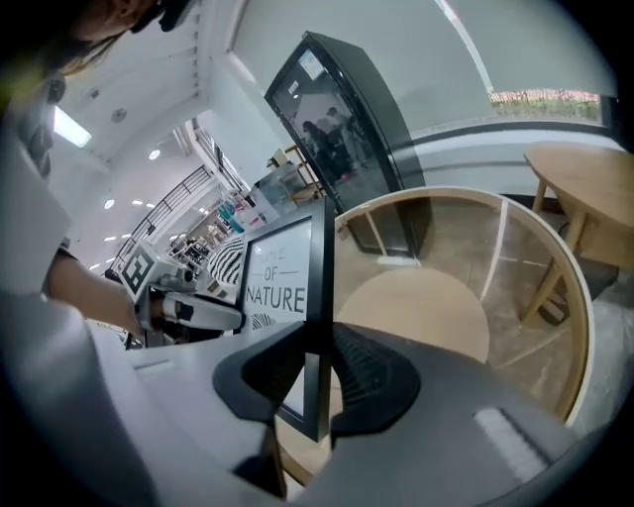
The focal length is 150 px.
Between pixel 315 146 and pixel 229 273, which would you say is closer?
pixel 315 146

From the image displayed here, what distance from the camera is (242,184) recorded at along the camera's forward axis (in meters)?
4.663

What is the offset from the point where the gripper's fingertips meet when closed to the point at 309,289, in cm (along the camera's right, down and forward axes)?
(-0.1, -2.2, 0.9)

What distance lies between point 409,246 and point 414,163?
1.403ft

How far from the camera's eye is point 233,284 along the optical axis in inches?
44.39

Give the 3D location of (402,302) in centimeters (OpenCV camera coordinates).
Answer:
(25.4, 16.1, 41.3)

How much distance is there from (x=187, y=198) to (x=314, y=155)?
8.171 metres

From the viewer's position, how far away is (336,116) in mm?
423

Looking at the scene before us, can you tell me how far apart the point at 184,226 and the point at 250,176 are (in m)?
5.830

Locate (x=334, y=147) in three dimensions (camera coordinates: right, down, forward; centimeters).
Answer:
(5.7, -41.7, 53.1)

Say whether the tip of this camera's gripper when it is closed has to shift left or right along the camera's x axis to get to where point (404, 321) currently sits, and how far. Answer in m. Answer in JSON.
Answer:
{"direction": "right", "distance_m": 0.250}

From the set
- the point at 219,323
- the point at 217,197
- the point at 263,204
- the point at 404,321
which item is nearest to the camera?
the point at 219,323

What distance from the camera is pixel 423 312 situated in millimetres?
356

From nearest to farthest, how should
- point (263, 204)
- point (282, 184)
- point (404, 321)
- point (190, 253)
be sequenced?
point (404, 321) < point (282, 184) < point (263, 204) < point (190, 253)

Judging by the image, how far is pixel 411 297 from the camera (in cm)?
40.4

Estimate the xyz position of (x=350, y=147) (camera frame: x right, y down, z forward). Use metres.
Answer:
(0.113, -0.390, 0.493)

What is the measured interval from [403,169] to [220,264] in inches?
57.62

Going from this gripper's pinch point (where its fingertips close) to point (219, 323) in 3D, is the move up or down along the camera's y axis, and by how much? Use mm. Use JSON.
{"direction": "down", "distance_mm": 34}

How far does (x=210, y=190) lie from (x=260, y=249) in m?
8.412

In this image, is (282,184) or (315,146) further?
(282,184)

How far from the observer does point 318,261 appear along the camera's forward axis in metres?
0.118

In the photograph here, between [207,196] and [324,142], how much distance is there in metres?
8.049

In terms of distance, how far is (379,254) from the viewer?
87.9 cm

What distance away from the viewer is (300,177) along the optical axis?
157.0 centimetres

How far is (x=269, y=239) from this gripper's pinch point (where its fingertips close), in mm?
96

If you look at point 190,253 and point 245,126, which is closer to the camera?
point 245,126

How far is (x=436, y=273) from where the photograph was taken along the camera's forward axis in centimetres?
39.8
